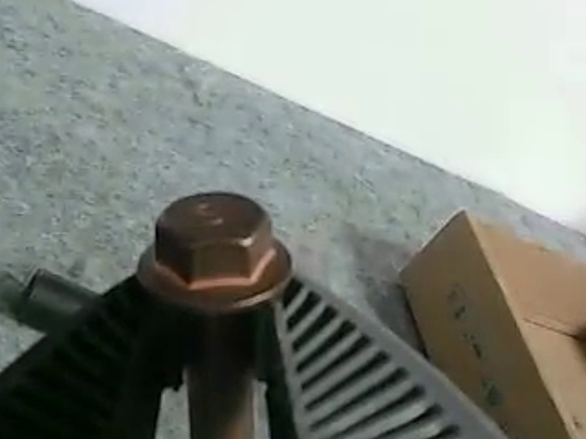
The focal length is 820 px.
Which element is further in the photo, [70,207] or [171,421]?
[70,207]

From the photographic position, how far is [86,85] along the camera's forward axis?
0.391 meters

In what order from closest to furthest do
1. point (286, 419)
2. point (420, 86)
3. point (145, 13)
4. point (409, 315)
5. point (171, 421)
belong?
point (286, 419) < point (171, 421) < point (409, 315) < point (145, 13) < point (420, 86)

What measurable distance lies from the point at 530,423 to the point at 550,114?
0.942 feet

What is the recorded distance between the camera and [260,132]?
1.498 ft

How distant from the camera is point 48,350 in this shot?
0.106m

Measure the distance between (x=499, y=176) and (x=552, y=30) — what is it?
4.41 inches

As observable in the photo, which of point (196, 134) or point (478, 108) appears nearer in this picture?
point (196, 134)

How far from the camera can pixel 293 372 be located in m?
0.102

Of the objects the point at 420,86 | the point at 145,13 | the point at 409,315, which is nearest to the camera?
the point at 409,315

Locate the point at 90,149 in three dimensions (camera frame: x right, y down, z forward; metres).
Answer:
(-0.089, -0.031, 0.357)

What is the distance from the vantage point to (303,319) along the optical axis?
111mm

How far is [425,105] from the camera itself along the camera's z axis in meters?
0.535

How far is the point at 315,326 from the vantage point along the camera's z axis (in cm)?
11.0

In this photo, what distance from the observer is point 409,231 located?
0.474 metres

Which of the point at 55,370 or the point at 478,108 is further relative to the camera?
the point at 478,108

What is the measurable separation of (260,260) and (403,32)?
0.406 m

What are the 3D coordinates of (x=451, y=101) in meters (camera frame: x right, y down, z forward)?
(0.103, -0.077, 0.538)

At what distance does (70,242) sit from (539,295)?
0.261m

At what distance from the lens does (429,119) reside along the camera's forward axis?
1.783 feet

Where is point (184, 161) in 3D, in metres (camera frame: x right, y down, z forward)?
(-0.052, -0.028, 0.391)

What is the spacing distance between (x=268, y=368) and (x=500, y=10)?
0.439 meters

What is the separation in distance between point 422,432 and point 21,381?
48 millimetres
